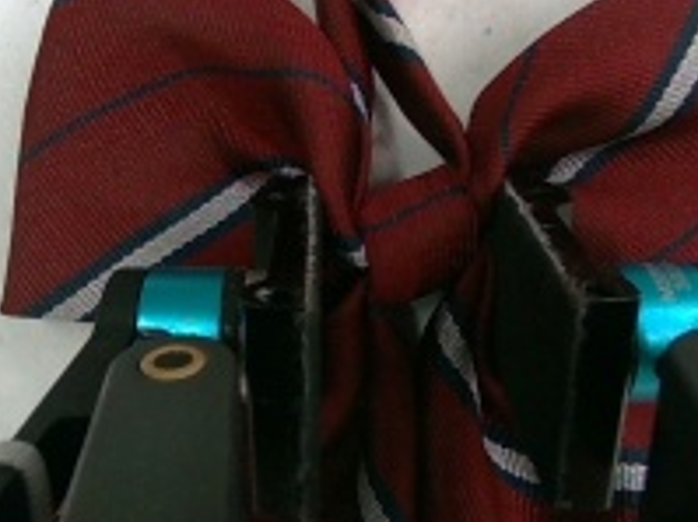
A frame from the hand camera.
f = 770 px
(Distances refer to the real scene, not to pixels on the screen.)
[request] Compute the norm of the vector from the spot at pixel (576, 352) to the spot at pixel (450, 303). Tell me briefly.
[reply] My estimate is 2.1 cm.
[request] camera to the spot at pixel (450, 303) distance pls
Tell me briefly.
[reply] 9.0 cm from the camera.
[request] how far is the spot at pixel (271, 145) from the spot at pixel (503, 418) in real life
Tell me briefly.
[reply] roughly 4.2 cm
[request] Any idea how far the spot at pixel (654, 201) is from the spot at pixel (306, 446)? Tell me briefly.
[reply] I get 4.8 cm.
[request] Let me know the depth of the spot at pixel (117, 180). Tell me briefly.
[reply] That's 9.0 cm.
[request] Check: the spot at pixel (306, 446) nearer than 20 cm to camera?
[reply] Yes.
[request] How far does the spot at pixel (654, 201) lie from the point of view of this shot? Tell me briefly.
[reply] Roughly 8.9 cm.
